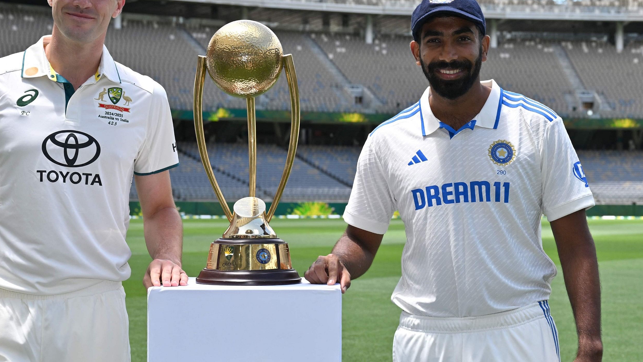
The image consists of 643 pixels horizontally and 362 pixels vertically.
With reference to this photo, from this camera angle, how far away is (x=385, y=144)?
302cm

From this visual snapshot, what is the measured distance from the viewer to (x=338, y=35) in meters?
46.9

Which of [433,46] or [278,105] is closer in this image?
[433,46]

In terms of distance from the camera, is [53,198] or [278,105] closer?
[53,198]

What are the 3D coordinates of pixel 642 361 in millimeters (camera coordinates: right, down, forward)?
(2710, 1521, 7500)

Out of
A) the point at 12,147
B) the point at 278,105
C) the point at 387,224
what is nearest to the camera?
the point at 12,147

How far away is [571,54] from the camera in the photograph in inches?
1868

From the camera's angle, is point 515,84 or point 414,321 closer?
point 414,321

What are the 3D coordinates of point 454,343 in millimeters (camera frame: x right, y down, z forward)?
(422, 520, 2813)

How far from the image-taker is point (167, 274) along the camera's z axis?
258cm

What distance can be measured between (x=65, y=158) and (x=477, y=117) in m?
1.33

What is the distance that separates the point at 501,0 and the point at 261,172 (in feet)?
53.9

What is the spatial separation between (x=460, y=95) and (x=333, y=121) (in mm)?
37984

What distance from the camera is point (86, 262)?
8.85ft

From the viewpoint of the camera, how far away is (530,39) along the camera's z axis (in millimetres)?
48218

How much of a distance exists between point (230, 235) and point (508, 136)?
37.9 inches

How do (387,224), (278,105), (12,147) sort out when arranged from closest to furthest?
(12,147) < (387,224) < (278,105)

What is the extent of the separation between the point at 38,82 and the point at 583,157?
43.6m

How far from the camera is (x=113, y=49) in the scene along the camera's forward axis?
40409 millimetres

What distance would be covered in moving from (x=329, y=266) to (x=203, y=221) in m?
28.3

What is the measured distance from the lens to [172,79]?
4028cm

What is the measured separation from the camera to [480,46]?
9.24 ft

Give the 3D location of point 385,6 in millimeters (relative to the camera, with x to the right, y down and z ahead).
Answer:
(3230, -8757, 44036)
